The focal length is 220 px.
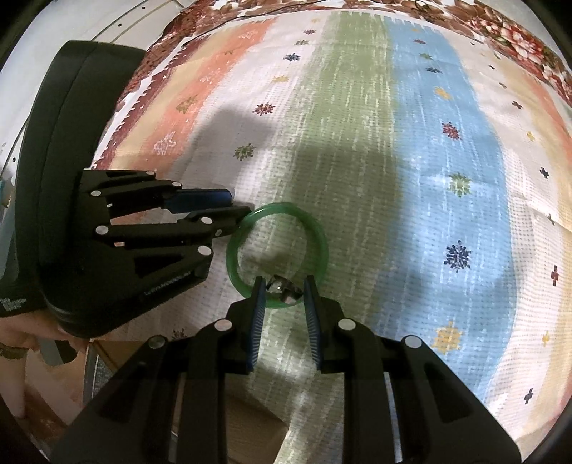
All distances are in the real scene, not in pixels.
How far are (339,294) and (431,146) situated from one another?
148 mm

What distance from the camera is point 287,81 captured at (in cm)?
21.7

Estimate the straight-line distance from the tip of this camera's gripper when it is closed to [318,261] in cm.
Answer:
3.2

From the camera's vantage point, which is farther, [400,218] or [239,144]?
[239,144]

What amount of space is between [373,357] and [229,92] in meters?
0.297

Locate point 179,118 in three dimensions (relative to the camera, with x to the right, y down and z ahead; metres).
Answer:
(-0.145, -0.154, 0.245)

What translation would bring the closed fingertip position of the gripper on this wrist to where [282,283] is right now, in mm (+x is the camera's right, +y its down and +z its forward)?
(-3, -4, 4)

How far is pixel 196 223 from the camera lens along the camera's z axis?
0.117m

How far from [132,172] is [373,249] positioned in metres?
0.185

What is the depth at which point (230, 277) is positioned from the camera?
0.153m

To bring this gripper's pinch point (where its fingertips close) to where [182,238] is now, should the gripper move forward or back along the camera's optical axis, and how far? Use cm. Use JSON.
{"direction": "back", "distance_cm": 2.6}

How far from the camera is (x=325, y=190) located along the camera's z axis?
0.162 meters

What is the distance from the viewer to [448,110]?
155mm

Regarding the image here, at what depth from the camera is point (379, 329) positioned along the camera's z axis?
12.3 centimetres

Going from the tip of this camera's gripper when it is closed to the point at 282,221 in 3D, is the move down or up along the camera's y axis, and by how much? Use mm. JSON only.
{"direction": "up", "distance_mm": 44}

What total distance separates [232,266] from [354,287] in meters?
0.088

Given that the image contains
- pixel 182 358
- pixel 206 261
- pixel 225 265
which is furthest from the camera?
pixel 225 265

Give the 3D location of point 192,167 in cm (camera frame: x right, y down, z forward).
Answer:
(-9.5, -6.5, 20.5)

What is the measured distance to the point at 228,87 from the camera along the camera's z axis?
239 mm

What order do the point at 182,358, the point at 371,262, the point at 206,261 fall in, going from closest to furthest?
the point at 182,358 < the point at 206,261 < the point at 371,262

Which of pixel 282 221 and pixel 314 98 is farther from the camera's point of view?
pixel 314 98

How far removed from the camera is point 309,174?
0.170 metres

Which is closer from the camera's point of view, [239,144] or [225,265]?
[225,265]

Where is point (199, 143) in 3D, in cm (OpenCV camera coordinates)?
(-9.5, -9.6, 21.4)

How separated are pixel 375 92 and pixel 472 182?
0.132 m

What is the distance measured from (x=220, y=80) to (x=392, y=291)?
0.330 m

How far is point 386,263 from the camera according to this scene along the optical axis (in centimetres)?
13.5
